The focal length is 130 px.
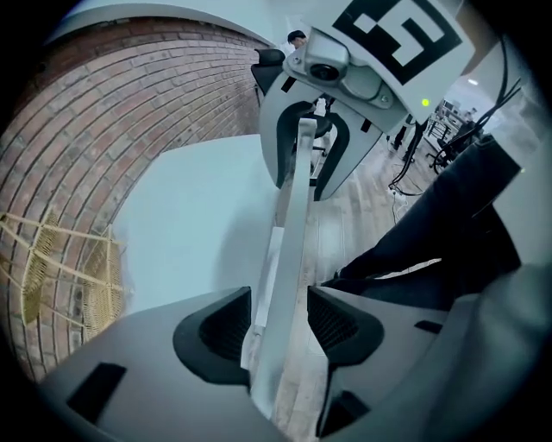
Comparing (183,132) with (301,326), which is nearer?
(183,132)

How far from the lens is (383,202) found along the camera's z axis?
1.05m

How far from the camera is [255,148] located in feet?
1.10

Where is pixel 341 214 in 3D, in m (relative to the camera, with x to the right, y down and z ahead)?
(0.529, -0.076, 1.040)

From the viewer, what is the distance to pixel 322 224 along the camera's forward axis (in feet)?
3.32

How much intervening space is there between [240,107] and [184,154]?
1.08 metres

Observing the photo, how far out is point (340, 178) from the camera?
123 millimetres

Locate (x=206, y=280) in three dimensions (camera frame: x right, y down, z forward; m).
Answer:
(-0.112, 0.090, 0.180)

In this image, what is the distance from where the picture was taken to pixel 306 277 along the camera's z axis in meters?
0.84

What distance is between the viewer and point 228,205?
24.6 cm

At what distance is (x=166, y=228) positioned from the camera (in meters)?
0.24

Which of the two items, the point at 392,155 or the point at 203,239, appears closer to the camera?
the point at 203,239

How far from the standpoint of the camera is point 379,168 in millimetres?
1281

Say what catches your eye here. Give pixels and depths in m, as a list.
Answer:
- rail [293, 216]: 0.115 m

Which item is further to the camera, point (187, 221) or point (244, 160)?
point (244, 160)

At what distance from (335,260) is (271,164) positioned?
0.91 m

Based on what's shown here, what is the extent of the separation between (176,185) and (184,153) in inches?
7.49

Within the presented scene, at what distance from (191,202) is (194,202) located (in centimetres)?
1.1
